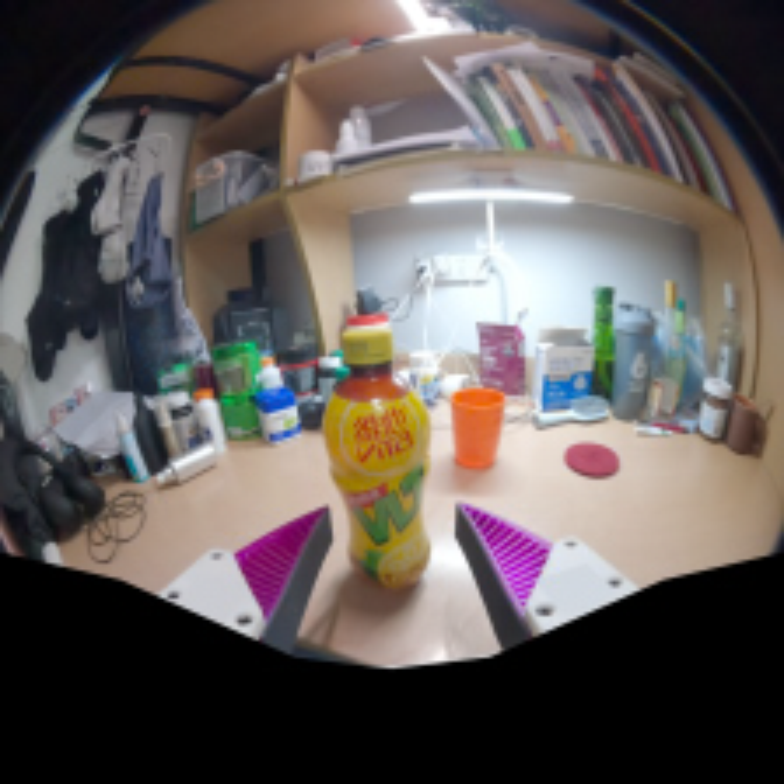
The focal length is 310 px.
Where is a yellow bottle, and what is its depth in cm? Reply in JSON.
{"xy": [379, 449], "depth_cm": 16.4}
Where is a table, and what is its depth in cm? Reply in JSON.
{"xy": [631, 509], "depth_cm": 25.4}
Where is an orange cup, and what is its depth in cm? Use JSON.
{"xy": [477, 428], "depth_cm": 37.5}
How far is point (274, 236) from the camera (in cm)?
88.6
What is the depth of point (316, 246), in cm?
59.3
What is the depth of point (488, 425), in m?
0.372
